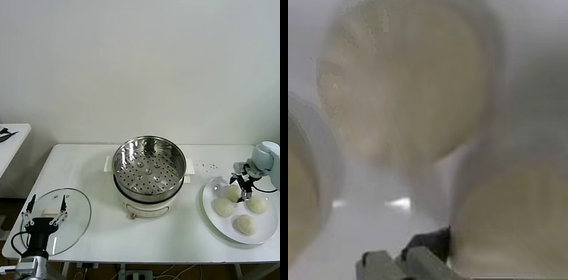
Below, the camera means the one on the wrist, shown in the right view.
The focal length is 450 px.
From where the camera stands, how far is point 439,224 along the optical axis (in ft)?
0.817

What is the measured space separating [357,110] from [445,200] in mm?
67

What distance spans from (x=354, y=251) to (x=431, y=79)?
9.8 cm

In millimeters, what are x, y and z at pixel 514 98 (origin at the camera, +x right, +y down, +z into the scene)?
(46, -22, 230)

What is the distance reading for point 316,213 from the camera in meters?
0.235

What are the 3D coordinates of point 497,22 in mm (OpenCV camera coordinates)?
(36, -61, 226)

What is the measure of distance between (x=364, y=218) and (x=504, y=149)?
0.266ft

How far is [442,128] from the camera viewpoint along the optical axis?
224 mm

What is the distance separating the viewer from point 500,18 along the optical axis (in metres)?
0.225

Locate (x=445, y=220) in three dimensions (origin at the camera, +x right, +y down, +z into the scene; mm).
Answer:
(11, 45, 251)

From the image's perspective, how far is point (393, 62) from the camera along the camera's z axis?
0.223 m

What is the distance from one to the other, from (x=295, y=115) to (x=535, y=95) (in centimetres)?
12.2

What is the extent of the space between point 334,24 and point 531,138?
115 millimetres

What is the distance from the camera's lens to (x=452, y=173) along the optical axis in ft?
0.786

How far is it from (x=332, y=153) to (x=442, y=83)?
0.067 m

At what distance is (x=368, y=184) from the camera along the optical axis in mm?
240

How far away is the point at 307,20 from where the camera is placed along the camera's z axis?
0.233 metres

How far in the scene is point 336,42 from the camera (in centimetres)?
22.9
